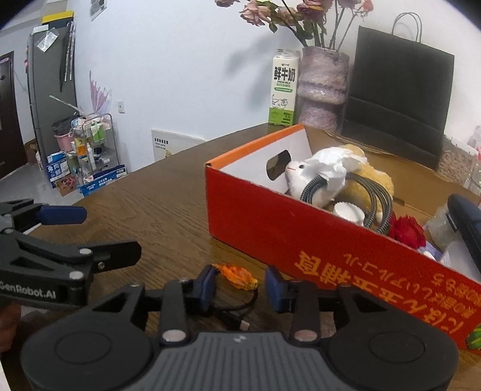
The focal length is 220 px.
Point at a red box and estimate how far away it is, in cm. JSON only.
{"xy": [300, 240], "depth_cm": 14.6}
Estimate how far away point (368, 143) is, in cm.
46.0
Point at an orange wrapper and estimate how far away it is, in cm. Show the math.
Location: (239, 275)
Opposite edges: (221, 263), (254, 289)
Span in pixels = √((254 − 221)² + (289 − 263)²) = 42 px
True span ≈ 3.2 cm
Distance from the camera = focal length × true span / span in pixels = 220 × 3.2 / 42 = 16.8 cm
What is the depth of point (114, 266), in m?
0.126
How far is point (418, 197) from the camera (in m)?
0.259
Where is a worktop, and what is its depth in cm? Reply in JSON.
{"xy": [168, 210], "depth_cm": 24.5}
